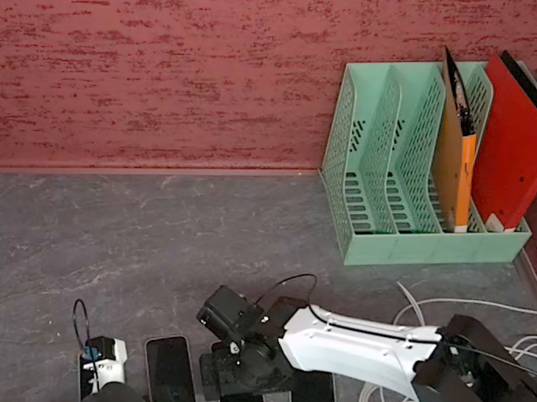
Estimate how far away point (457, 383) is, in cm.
49.1
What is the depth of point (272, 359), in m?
0.676
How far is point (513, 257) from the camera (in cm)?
108.2
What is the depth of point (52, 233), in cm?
113.1
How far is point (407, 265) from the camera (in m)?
1.085
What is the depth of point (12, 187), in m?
1.205
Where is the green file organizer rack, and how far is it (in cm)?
(386, 186), 117.5 cm
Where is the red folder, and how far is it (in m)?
(507, 178), 0.950 m
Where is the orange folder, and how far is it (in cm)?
(458, 168), 91.3 cm
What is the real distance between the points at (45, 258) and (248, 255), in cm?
39.2
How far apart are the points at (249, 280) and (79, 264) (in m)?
0.325
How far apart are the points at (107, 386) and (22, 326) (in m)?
0.444
